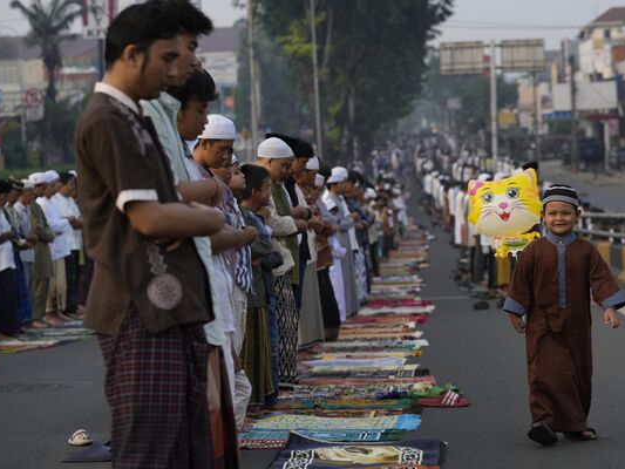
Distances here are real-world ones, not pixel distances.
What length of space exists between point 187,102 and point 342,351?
7525mm

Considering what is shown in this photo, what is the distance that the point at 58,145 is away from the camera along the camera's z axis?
7460 centimetres

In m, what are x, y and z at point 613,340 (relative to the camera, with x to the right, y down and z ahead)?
(2.88, 1.01, 13.42)

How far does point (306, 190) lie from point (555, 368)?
592cm

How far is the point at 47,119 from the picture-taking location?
72.7 m

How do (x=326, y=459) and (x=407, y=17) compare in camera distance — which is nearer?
(x=326, y=459)

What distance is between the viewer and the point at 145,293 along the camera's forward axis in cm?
442

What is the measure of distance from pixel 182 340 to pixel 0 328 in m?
12.8

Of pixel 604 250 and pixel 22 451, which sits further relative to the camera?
pixel 604 250

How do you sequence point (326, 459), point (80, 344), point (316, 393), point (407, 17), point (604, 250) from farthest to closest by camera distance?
point (407, 17) → point (604, 250) → point (80, 344) → point (316, 393) → point (326, 459)

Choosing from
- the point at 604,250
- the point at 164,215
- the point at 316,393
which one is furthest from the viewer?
the point at 604,250

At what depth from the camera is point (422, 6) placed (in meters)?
54.9

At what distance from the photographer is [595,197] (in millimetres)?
58481

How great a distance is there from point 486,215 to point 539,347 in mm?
2516

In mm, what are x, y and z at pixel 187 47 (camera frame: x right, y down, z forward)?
(-418, -623, 4687)

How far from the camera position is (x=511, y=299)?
27.3ft

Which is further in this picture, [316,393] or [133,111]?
[316,393]

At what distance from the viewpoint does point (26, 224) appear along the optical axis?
58.2ft

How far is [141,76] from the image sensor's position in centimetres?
459

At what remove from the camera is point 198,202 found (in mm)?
5030

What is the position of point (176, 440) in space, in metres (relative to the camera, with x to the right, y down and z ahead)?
(-0.44, 0.67, 4.56)

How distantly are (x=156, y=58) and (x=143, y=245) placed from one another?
627 mm

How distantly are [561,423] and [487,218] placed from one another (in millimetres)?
2733
